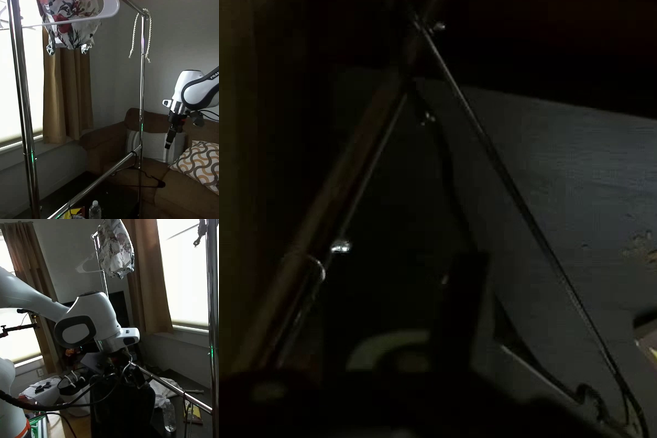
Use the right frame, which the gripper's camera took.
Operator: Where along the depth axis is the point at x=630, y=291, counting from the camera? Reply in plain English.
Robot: It's roughly 31.2 inches from the lens.
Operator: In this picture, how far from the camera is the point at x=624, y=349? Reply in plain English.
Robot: About 32.9 inches.
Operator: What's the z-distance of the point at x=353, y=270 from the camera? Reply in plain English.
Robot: That's 32.9 inches.
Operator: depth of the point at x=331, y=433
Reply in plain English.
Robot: Looks like 4.5 inches.
